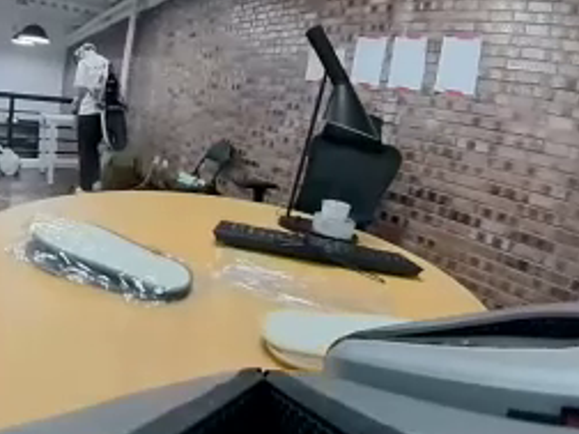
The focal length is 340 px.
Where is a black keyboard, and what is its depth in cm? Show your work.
Location: (320, 249)
Endpoints: (214, 231), (420, 266)
Span in pixels = √((420 - 214)² + (266 - 231)²) = 209 px
Actual span ≈ 44.0 cm
Depth = focal length × actual span / span in pixels = 340 × 44.0 / 209 = 71.6 cm
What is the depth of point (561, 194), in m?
1.272
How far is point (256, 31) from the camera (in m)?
2.731
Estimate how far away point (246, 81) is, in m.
2.838
